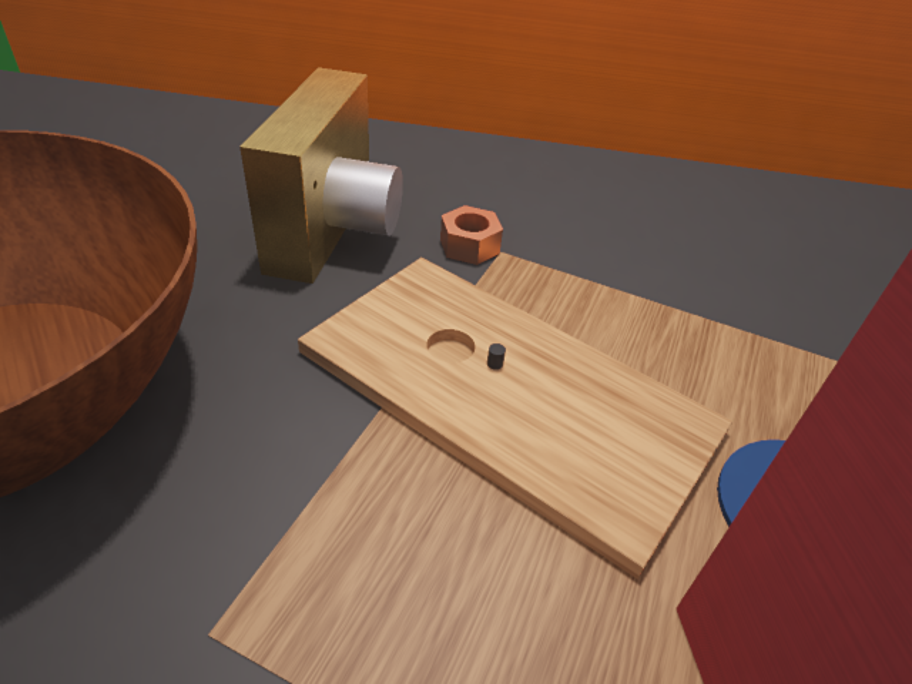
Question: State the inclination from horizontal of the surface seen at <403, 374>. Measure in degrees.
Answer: About 0 deg.

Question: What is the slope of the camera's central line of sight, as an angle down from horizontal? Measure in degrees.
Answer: About 43 deg.

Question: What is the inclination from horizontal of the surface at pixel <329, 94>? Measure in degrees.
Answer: About 0 deg.

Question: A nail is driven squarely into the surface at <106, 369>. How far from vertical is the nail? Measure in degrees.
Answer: About 81 deg.

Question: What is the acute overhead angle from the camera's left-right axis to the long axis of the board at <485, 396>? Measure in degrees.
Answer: About 38 deg.

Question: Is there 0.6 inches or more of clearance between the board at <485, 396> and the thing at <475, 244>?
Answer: Yes.

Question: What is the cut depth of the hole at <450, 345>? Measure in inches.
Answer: About 0.3 inches.

